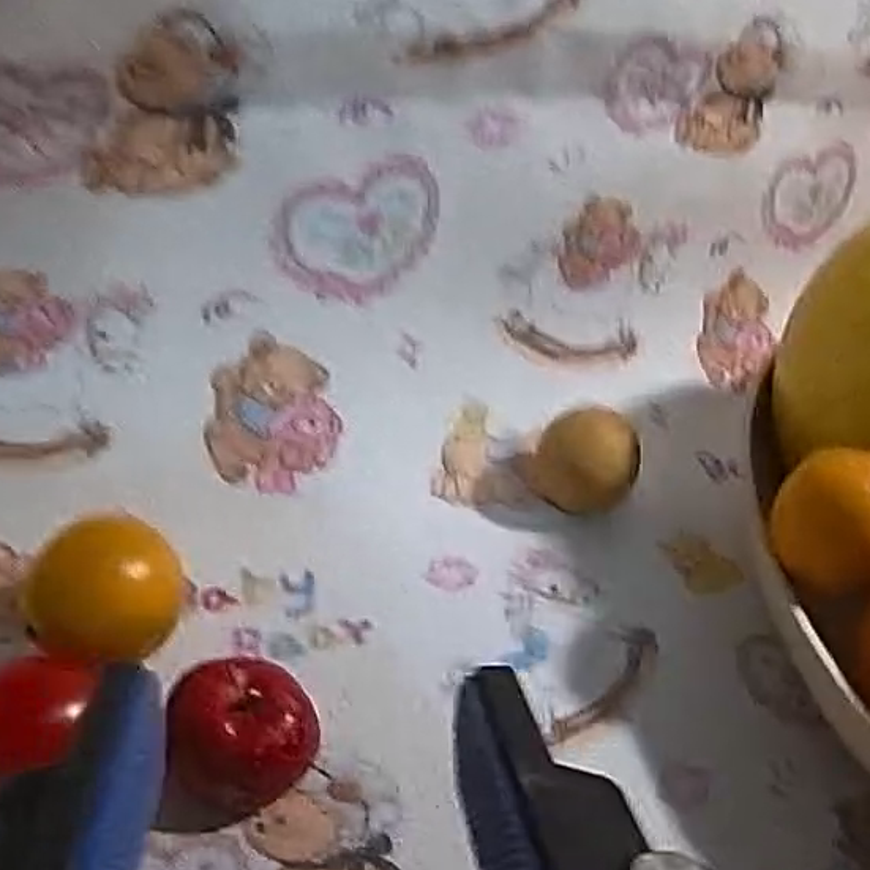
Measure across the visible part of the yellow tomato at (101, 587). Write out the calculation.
Physical size ≈ 2.8 cm
Opposite edges: (24, 587), (185, 587)
Size in the image = 185 - 24 = 161 px
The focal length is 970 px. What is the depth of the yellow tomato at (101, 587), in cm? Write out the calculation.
Distance = focal length · physical size / size in the image = 970 · 2.8 / 161 = 16.9 cm
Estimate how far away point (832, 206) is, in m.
0.236
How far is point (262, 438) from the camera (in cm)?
20.9
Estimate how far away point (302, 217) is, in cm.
18.8
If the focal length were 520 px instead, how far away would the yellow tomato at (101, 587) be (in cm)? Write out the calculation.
Distance = focal length · physical size / size in the image = 520 · 2.8 / 161 = 9.0 cm
